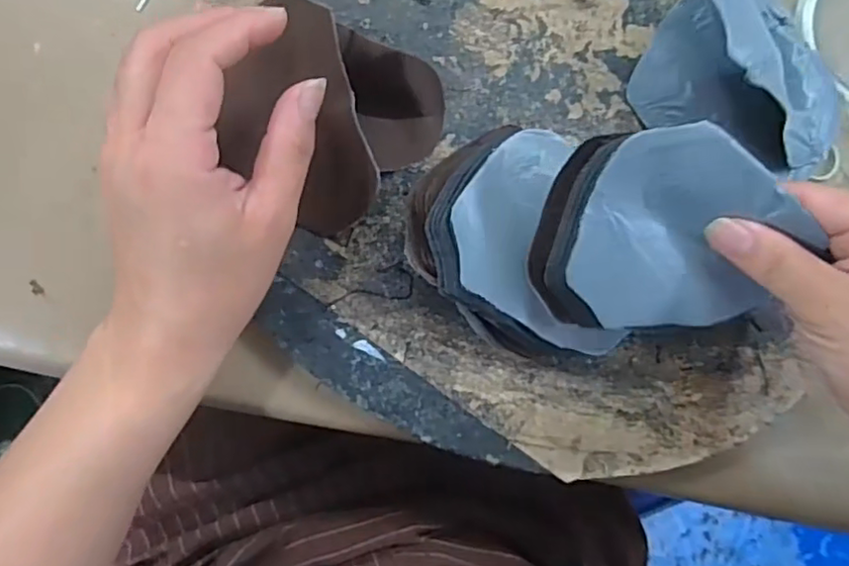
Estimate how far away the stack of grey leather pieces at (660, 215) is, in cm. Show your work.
Edges: (529, 251), (829, 251)
Real span ≈ 12.8 cm
Span in the image = 829 - 529 = 300 px
Focal length ≈ 630 px
Distance from the camera = focal length * real span / span in the image = 630 * 12.8 / 300 = 26.9 cm
